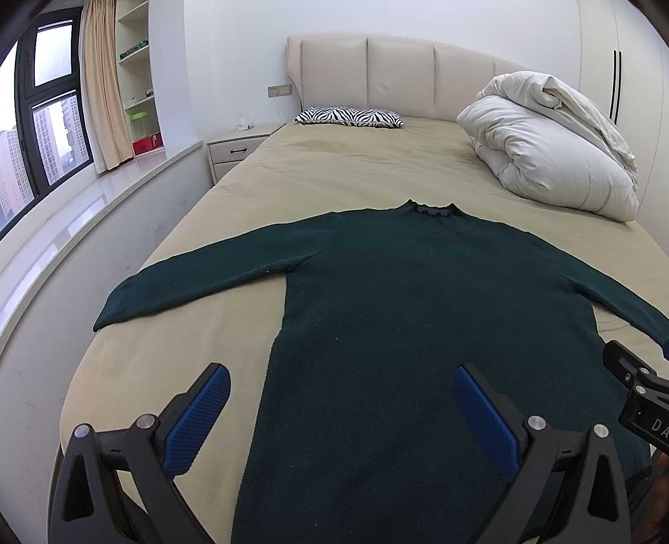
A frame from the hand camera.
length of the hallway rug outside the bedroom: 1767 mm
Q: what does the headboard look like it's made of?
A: it looks like padded leather or faux leather.
Q: depth of the nightstand seen at (238, 150) relative to the dark green long-sleeved sweater seen at (410, 315), how much more
Give it in inches. Just the number.
A: 50.6
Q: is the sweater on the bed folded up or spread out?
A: it's spread out flat with its sleeves stretched to the sides.
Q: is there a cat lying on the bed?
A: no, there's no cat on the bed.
Q: Give the depth of the zebra-print pillow seen at (351, 117) relative to the camera. Give it in inches. Just the number.
A: 50.5
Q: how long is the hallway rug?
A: the hallway rug is 1767 mm long.
